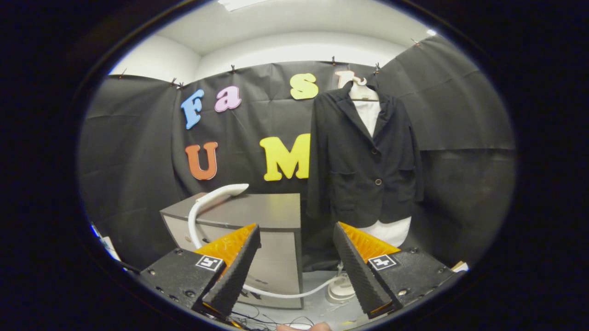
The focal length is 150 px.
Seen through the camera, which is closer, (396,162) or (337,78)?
(396,162)

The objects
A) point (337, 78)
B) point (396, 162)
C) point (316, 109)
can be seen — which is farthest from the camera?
point (337, 78)

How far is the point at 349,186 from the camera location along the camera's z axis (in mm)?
486

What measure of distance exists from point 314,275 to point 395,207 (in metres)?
1.097

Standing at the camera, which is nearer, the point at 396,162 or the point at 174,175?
the point at 396,162

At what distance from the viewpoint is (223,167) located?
955 millimetres

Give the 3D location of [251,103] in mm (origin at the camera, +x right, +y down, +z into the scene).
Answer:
(-323, -497, 880)

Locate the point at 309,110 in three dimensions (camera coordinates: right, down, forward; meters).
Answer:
(0.069, -0.423, 0.884)

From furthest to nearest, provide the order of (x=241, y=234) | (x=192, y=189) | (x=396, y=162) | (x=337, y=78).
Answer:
(x=192, y=189), (x=337, y=78), (x=396, y=162), (x=241, y=234)

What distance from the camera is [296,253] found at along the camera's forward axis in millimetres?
342

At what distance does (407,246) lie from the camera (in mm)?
656

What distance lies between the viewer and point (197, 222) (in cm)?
34.7

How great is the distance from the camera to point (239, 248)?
0.308 ft

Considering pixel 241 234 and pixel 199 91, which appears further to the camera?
pixel 199 91

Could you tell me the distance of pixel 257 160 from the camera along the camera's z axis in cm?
92.4

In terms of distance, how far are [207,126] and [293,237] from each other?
1034 mm

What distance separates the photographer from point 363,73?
0.827 meters

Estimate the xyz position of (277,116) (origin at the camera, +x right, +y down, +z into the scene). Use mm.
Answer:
(-134, -375, 891)

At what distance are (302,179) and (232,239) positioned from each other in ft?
2.746

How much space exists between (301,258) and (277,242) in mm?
105

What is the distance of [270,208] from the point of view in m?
0.465

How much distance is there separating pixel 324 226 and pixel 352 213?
1.756 feet

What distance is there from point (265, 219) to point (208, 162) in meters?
0.838
